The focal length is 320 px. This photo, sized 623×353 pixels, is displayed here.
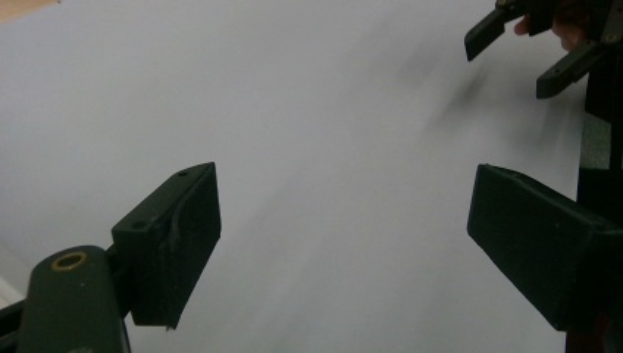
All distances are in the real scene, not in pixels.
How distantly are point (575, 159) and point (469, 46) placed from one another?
0.482 ft

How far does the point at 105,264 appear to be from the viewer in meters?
0.063

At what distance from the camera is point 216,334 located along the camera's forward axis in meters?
0.173

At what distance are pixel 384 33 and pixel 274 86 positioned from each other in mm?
163

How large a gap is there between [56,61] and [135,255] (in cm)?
29.1

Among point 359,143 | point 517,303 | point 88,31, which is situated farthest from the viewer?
point 88,31

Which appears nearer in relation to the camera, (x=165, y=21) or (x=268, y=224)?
(x=268, y=224)

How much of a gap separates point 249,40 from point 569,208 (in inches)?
12.34

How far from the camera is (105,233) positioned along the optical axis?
19.4 cm

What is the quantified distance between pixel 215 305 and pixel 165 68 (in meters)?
0.210

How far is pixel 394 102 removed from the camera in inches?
11.86

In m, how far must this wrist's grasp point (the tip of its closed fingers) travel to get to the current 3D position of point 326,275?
0.107

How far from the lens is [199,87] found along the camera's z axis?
273 millimetres

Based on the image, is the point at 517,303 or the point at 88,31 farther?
the point at 88,31

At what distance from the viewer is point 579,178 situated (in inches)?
12.03

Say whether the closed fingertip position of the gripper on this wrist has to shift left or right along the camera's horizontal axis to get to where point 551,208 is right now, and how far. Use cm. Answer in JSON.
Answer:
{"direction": "right", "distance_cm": 4.5}

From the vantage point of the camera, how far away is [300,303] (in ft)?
0.618

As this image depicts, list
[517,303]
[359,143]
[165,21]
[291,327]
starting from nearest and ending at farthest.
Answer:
[291,327]
[517,303]
[359,143]
[165,21]

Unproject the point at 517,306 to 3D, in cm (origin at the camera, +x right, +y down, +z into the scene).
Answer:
(13.5, 8.5, 20.7)

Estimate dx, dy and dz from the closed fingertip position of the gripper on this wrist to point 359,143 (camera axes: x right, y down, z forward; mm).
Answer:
(30, -30, 154)

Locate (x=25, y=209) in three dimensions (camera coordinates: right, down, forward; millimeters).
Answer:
(-176, 20, 195)

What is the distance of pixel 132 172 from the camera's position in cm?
21.9

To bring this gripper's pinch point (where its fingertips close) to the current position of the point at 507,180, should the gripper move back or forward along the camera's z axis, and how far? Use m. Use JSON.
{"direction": "back", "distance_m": 0.027}

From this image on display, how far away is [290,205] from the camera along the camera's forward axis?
0.224 metres

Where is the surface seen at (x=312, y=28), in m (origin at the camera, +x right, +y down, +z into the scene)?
(0.001, -0.162, 0.349)

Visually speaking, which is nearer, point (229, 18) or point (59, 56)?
point (59, 56)

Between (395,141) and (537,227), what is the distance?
0.202 metres
